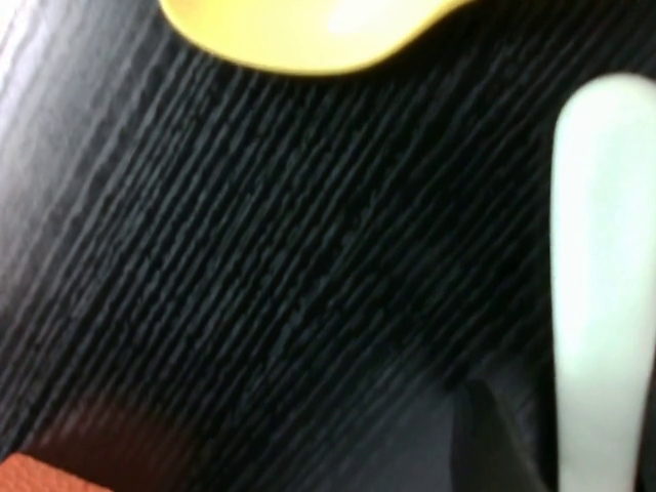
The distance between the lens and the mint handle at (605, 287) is 12.1 cm.
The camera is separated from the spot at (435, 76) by 12.2 cm.
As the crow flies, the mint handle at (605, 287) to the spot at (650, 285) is 0.8 cm.
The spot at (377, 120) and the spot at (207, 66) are 3.7 cm apart.
